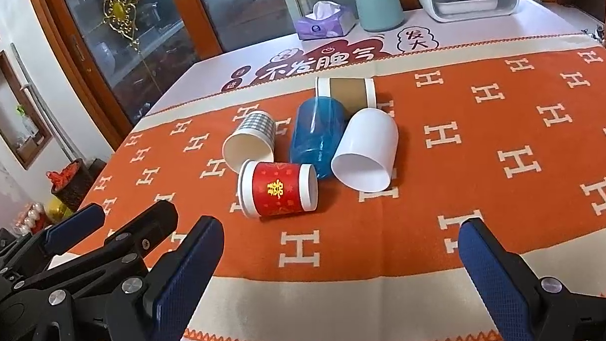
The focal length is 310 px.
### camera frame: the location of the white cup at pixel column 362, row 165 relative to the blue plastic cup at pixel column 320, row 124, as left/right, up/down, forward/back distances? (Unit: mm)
48 mm to the right, then 47 mm down, then 54 mm back.

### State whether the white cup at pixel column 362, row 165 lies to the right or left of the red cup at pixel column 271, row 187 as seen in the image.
Right.

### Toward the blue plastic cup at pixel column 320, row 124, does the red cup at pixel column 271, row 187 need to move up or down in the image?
Up.

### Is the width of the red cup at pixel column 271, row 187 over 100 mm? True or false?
False.

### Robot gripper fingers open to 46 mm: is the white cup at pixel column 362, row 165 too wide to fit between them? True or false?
True.

